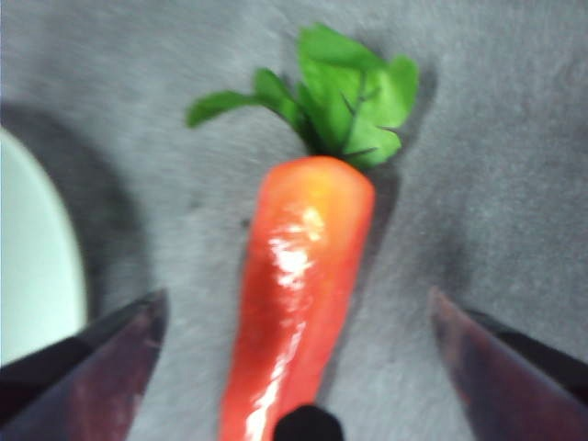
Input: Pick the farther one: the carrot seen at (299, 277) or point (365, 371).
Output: Point (365, 371)
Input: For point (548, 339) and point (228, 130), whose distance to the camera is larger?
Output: Point (228, 130)
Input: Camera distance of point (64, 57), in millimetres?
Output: 189 mm
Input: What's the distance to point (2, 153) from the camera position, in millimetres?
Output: 178 mm
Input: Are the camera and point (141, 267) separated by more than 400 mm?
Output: No
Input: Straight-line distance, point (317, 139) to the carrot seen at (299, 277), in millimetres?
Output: 48 mm
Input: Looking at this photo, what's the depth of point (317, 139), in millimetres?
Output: 142 mm
